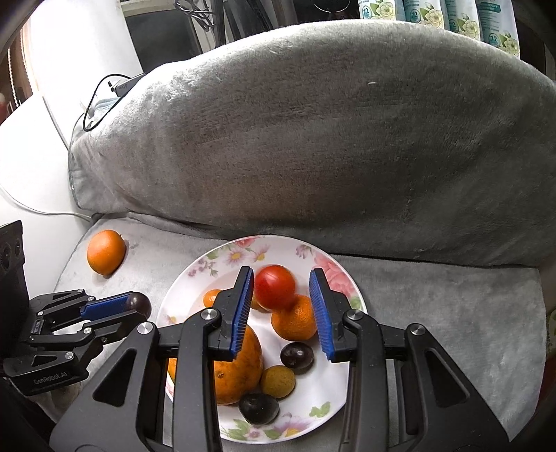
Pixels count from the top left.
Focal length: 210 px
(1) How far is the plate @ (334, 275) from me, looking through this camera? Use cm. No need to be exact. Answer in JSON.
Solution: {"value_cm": 16}
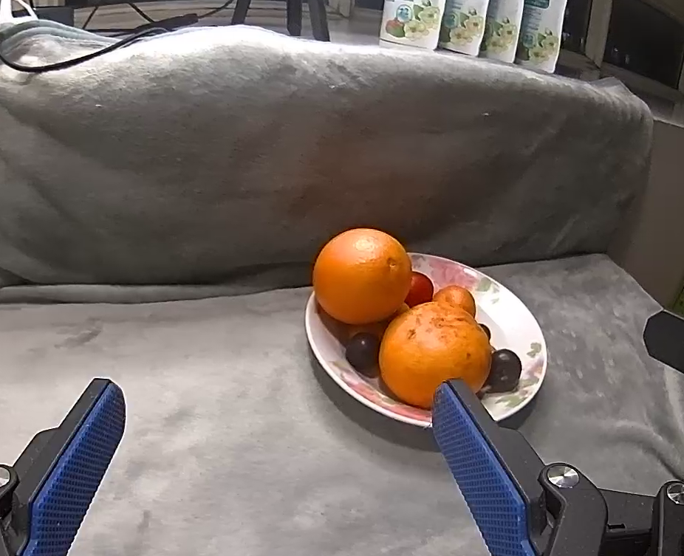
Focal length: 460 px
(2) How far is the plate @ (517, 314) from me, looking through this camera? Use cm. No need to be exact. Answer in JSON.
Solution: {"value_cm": 35}
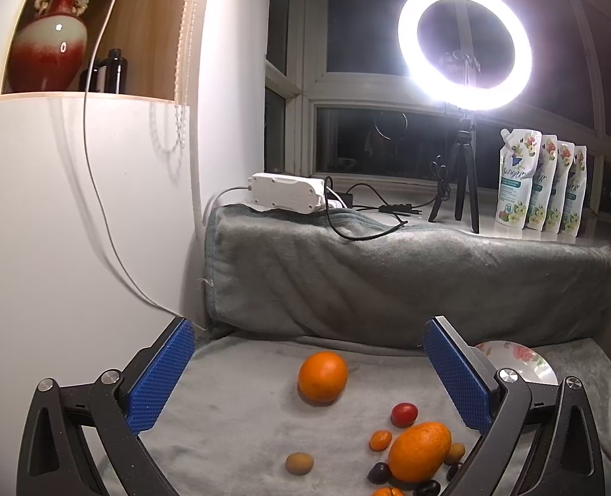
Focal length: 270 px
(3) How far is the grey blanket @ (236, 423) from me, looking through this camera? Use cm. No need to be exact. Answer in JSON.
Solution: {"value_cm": 28}
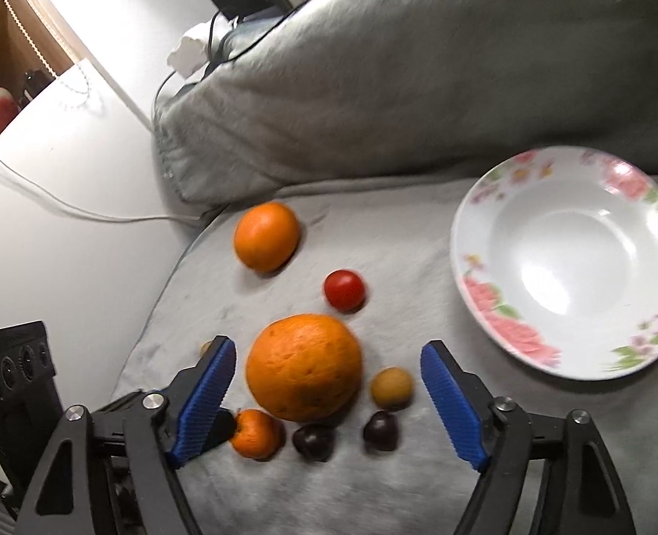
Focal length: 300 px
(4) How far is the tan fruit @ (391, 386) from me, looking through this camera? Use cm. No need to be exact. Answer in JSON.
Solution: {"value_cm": 16}
